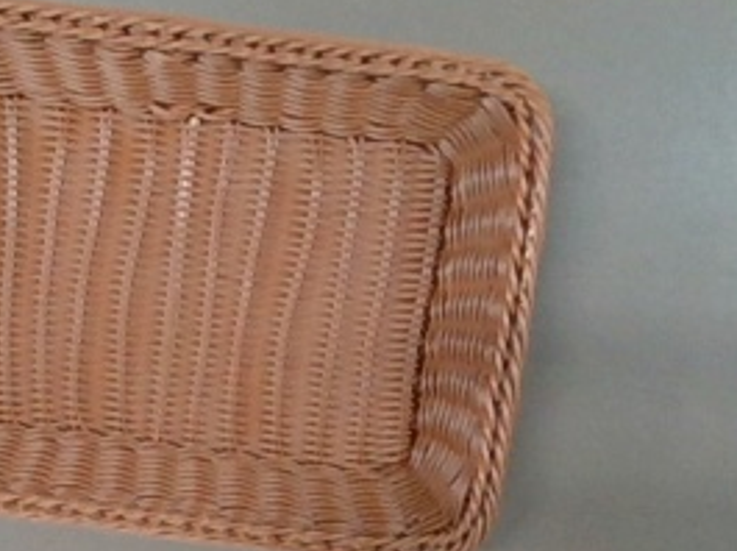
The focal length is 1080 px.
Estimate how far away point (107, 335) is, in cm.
57.8
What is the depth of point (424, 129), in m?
0.543
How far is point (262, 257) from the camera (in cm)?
56.9
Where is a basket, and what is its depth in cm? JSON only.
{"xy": [159, 274], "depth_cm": 57.2}
